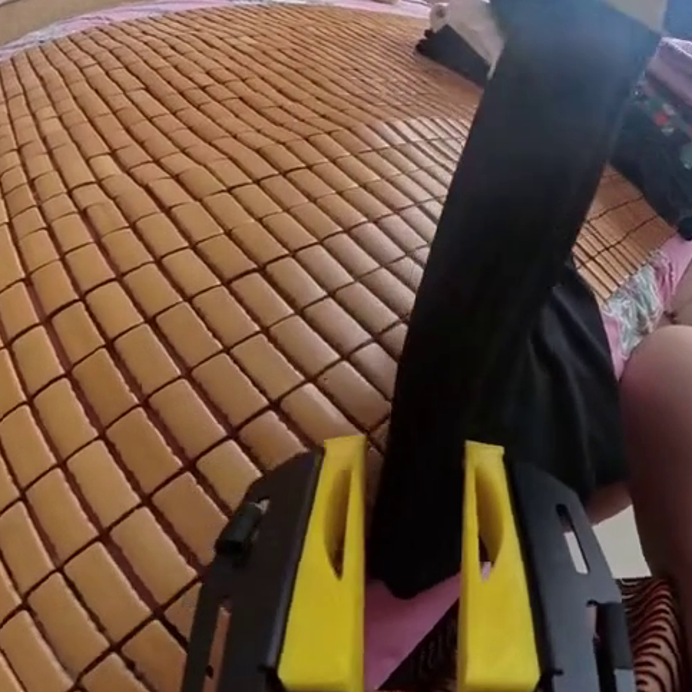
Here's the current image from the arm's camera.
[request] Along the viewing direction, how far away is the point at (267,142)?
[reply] 37.5cm
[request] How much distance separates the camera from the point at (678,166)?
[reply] 53.4cm
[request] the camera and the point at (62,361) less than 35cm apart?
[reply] Yes
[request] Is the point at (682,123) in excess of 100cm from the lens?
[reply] No
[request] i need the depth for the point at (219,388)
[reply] 21.8cm
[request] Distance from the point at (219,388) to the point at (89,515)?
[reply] 9.5cm
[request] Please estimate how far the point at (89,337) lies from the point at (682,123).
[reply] 85.6cm
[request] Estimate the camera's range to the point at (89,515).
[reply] 16.5cm
